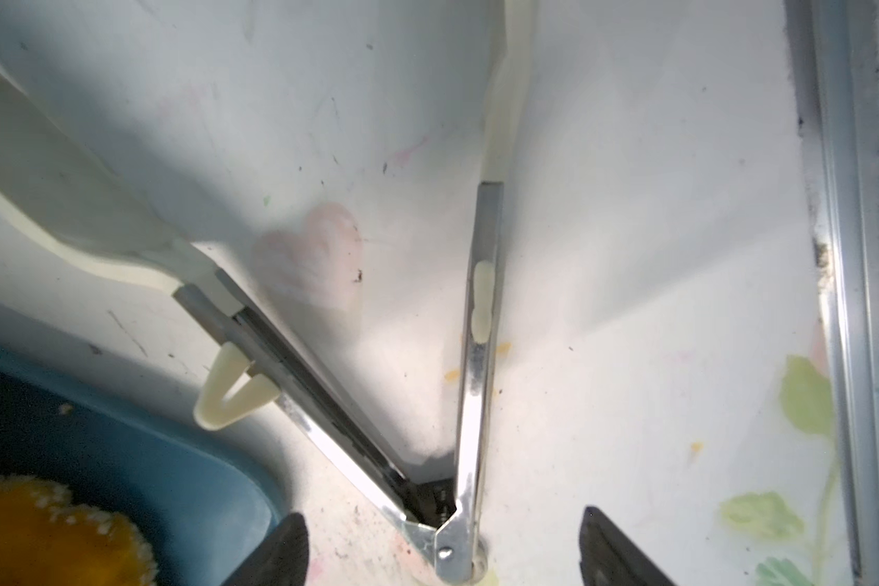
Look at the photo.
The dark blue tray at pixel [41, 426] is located fifteen centimetres from the end effector's fingertips.
